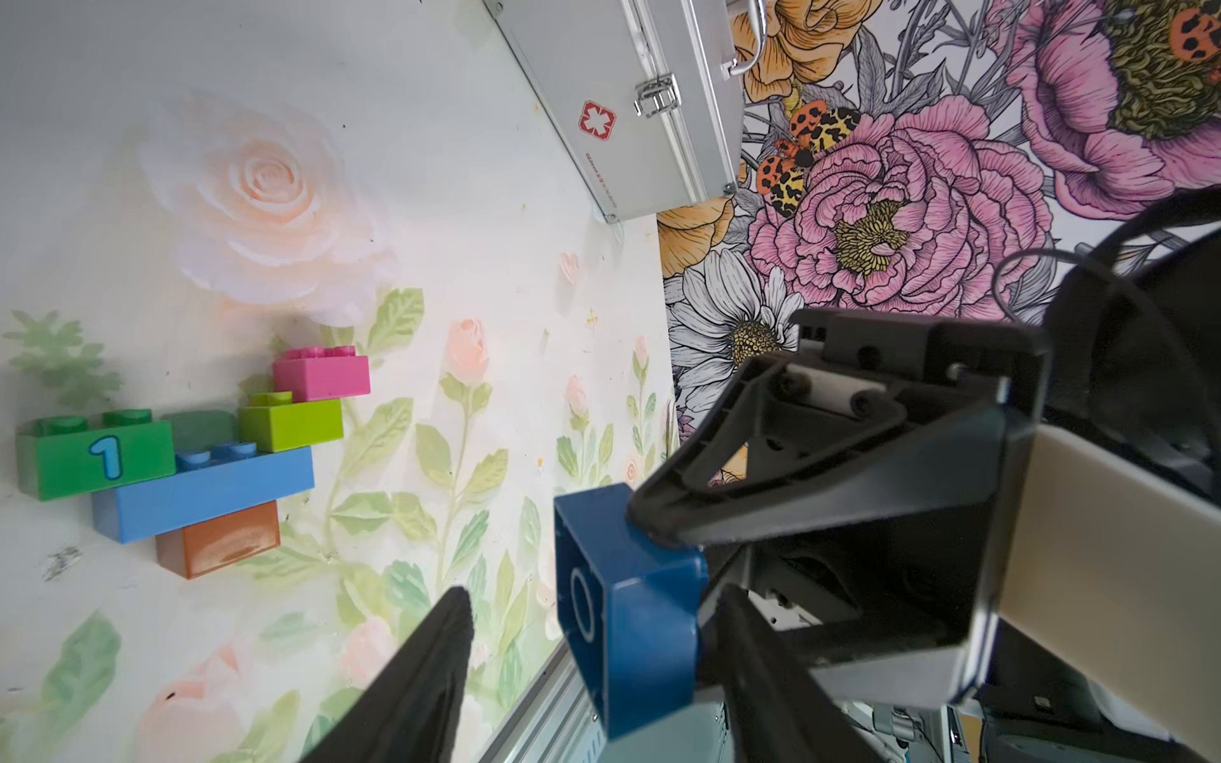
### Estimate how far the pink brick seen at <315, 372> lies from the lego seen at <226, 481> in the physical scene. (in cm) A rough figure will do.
5 centimetres.

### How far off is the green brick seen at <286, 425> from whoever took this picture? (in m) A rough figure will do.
0.20 metres.

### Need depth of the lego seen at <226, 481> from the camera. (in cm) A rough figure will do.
18 centimetres.

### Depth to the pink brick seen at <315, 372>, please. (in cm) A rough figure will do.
21 centimetres.

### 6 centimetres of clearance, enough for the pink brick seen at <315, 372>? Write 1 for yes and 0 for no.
1

